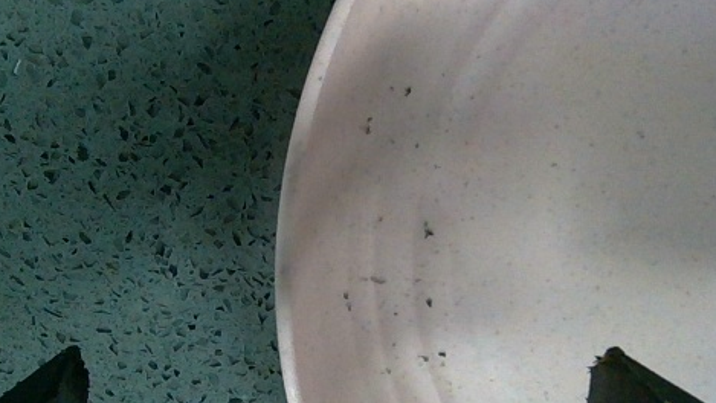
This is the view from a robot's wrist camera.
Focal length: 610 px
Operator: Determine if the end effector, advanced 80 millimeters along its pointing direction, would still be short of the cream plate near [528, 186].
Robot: no
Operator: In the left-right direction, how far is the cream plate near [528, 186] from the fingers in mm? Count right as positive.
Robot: 45
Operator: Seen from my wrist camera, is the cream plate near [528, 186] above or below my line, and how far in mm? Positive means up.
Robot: 14
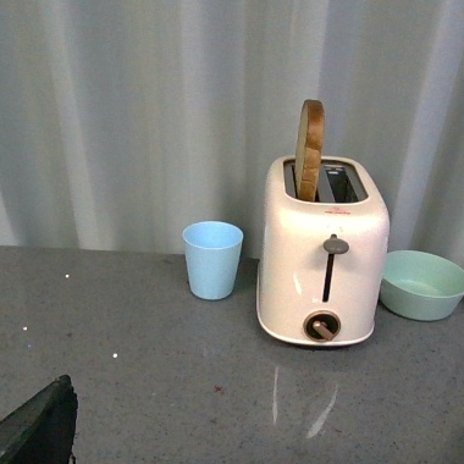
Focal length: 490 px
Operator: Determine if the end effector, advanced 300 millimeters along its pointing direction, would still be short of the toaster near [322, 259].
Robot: yes
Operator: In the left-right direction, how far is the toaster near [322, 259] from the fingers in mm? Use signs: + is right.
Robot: 83
